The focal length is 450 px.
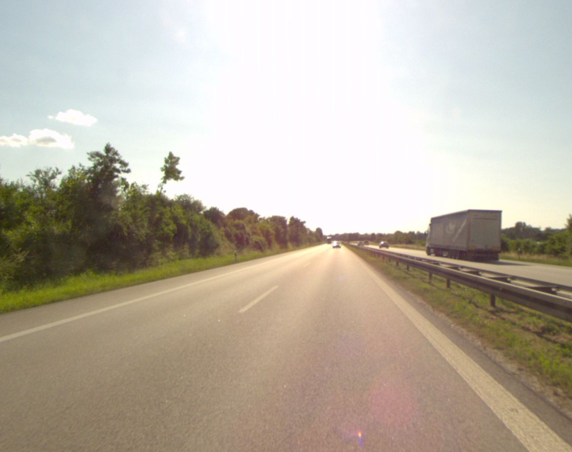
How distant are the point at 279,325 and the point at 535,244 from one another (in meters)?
57.2

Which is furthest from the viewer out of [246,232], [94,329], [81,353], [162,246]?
[246,232]

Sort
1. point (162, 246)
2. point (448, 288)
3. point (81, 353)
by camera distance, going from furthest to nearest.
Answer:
point (162, 246)
point (448, 288)
point (81, 353)

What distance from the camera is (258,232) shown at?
235 feet

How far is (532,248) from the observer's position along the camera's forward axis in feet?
183

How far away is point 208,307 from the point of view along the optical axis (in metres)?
12.1

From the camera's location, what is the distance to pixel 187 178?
3739cm

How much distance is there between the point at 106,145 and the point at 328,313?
64.3 feet

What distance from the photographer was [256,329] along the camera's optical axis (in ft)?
28.5

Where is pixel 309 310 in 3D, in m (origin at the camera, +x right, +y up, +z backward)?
(0.63, -2.04, -10.67)

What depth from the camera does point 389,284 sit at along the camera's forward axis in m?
15.6

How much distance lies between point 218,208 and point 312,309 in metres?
50.6

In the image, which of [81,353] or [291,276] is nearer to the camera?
[81,353]

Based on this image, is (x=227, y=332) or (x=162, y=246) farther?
(x=162, y=246)

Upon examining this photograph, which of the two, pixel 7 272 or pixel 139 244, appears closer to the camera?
pixel 7 272

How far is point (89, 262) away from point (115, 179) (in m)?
5.07

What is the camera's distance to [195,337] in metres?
8.28

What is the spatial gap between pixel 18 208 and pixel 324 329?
1524 centimetres

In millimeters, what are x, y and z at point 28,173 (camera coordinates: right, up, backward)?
(-14770, 2971, -28526)

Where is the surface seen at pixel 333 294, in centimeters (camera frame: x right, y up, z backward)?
(155, -213, -1378)

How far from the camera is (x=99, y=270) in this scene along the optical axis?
2362cm

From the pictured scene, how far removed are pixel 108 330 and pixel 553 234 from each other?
5777 centimetres

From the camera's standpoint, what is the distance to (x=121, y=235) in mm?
25893
